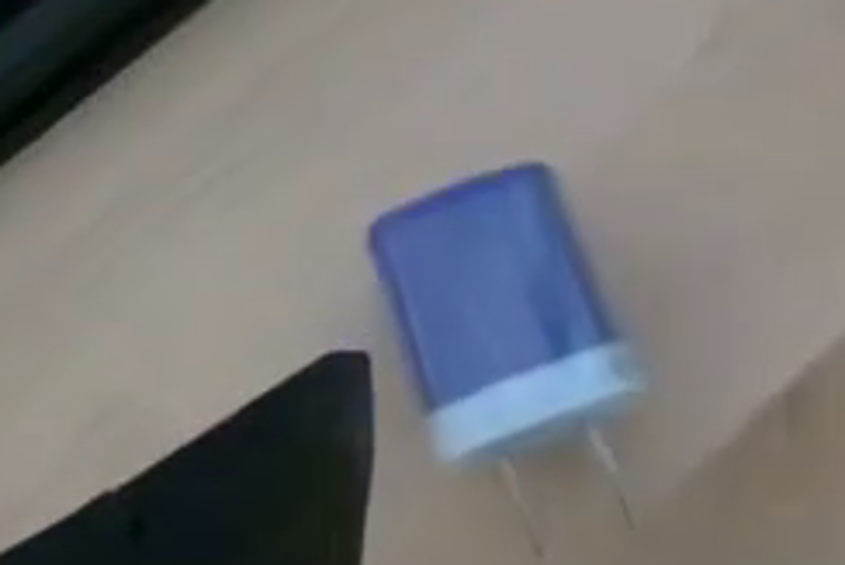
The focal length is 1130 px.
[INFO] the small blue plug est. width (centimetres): 2.6
